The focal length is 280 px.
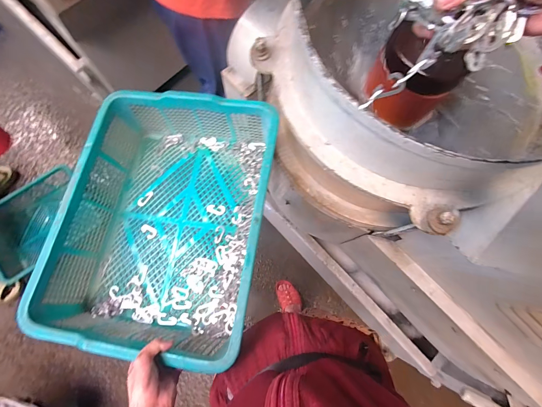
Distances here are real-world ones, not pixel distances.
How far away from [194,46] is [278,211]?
2.039 ft

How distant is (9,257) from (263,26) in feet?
5.04

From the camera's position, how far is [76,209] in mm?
536

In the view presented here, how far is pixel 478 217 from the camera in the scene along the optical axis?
1.577ft

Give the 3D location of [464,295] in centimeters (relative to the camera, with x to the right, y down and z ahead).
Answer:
(41.3, 19.7, 59.2)

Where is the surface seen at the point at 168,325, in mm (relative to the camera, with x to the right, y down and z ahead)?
(-202, 239, 546)

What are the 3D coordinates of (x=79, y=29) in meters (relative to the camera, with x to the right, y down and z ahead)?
(-0.636, -0.579, 0.924)

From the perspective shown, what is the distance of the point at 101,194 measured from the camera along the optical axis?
588 mm

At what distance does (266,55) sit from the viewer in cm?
51.1

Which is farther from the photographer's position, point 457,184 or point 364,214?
point 364,214

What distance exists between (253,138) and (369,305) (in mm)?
724

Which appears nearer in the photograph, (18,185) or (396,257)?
(396,257)

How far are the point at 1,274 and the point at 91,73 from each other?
1.02 metres

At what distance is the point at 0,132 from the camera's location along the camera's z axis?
3.594 ft

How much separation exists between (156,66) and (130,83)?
146 millimetres

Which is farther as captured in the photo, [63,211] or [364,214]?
[364,214]

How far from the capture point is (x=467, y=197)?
452mm

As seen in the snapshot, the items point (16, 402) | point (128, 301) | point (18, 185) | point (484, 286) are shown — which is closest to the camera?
point (484, 286)

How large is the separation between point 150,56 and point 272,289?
1.17 m

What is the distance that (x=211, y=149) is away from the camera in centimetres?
65.8

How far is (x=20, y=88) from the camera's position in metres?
1.58

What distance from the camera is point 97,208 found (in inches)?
22.86

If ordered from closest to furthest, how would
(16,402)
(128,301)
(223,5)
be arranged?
(128,301), (223,5), (16,402)
